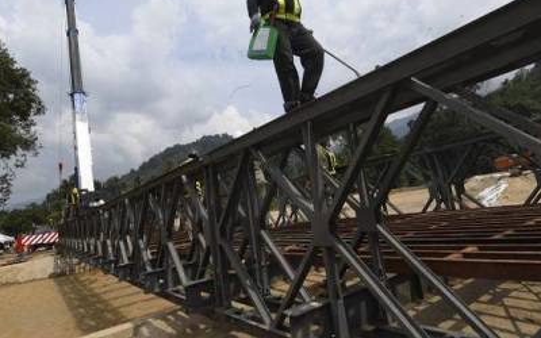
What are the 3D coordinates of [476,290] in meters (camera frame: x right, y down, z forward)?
(3.01, 1.77, 5.80)

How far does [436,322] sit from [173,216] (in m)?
3.43

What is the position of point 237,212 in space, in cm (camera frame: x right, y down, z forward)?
(-34, 45, 399)

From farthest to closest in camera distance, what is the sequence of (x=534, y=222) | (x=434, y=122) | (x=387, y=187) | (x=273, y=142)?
(x=434, y=122)
(x=534, y=222)
(x=273, y=142)
(x=387, y=187)

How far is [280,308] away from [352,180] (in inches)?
52.6

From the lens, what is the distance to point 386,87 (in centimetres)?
219

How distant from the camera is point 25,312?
34.9ft

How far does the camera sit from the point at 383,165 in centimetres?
881

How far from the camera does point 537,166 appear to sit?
22.7 ft

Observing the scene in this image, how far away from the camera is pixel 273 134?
303 cm

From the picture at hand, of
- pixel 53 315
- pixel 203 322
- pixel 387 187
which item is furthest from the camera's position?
pixel 53 315

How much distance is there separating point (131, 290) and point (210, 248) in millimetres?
8609

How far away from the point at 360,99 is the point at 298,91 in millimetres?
1939

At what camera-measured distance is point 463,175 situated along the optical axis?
25.0 ft

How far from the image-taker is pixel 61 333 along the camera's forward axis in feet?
26.4

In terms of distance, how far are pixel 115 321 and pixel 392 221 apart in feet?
20.1

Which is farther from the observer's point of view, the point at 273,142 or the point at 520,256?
the point at 273,142

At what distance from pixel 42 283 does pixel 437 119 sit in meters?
42.6

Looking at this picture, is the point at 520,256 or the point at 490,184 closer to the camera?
the point at 520,256

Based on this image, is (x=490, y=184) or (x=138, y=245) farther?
(x=490, y=184)

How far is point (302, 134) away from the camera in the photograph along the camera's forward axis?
2.96m

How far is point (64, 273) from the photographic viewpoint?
17857 millimetres

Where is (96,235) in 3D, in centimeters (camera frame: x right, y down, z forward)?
(-413, 158, 925)
